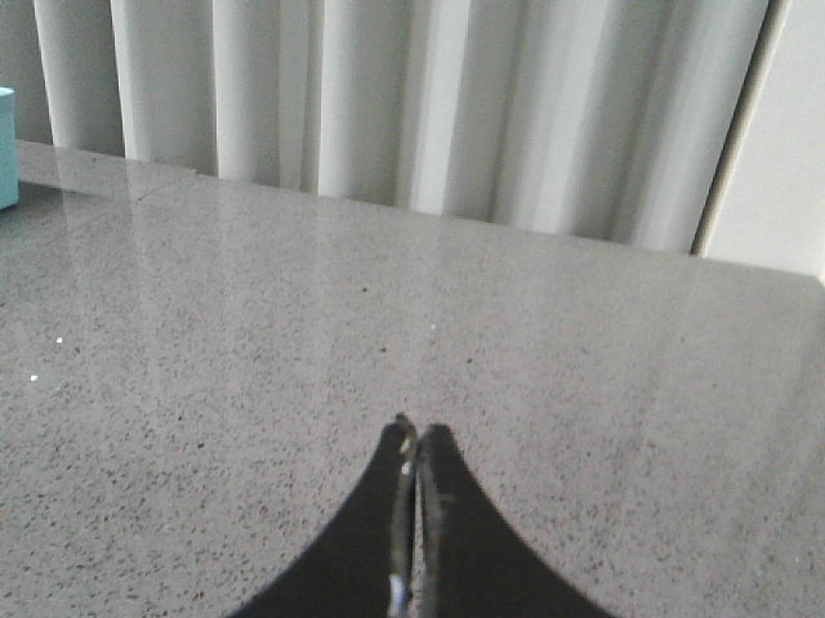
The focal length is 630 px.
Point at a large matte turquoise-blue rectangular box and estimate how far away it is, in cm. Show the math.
Pixel: (9, 193)
Opposite edges: (9, 89), (9, 205)
Size in pixels = 205 - 89 = 116 px
True size ≈ 10.3 cm
Depth = focal length · true size / size in pixels = 630 · 10.3 / 116 = 55.9 cm
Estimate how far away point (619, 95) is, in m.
0.627
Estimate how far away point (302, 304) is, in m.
0.483
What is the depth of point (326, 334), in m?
0.448
